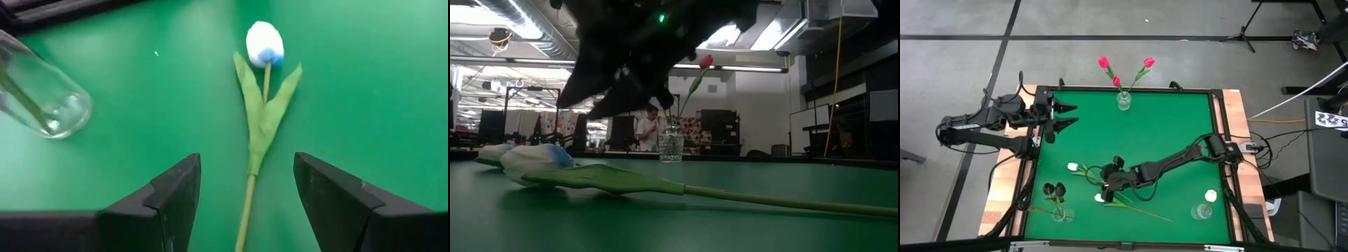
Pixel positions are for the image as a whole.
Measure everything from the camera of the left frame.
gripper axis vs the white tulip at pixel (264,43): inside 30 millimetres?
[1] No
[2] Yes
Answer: 1
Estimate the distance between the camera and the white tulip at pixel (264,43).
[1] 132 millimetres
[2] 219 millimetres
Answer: 2
